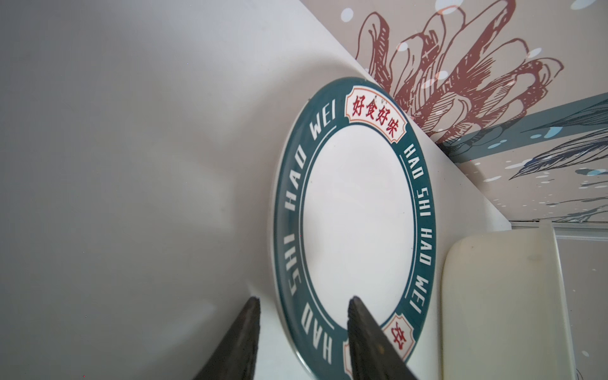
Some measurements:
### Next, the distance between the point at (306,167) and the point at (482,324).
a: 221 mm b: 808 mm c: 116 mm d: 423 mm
a

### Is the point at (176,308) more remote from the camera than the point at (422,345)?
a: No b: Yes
a

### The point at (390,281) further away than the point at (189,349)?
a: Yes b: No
a

